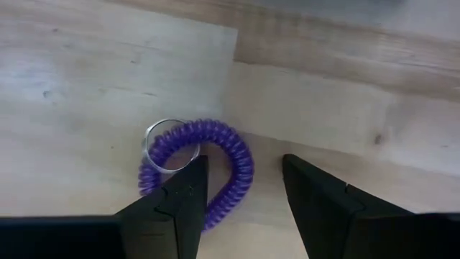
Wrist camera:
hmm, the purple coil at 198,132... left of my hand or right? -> left
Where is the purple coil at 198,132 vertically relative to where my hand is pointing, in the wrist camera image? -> up by 19 mm
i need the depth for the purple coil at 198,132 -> 101 mm
